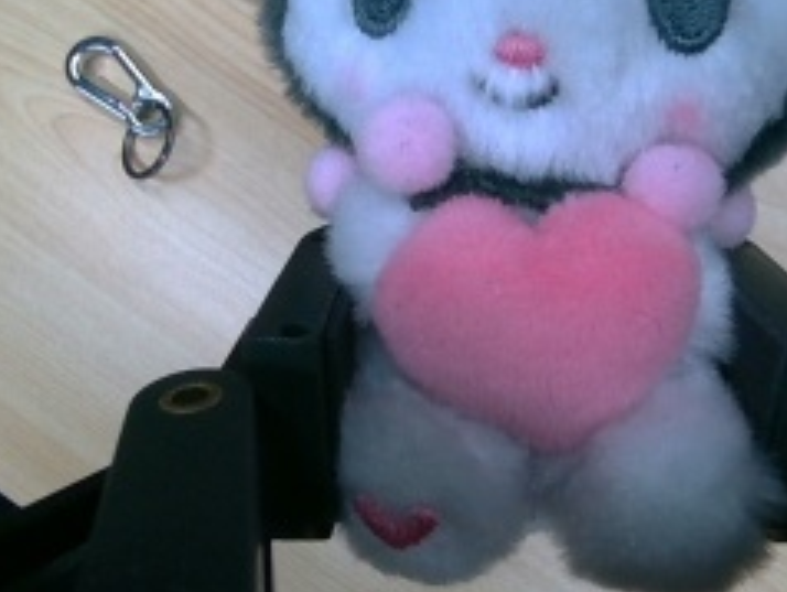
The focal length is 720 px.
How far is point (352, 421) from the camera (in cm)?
8.1
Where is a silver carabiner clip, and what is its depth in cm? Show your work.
Position in the image: (143, 110)
Opposite edges: (87, 37), (163, 161)
Apparent size = √((163 − 87)² + (161 − 37)²) = 145 px
Actual size ≈ 5.5 cm
Distance = focal length × actual size ÷ apparent size = 720 × 5.5 ÷ 145 = 27.3 cm
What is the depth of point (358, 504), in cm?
7.9
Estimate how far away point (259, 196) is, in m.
0.271
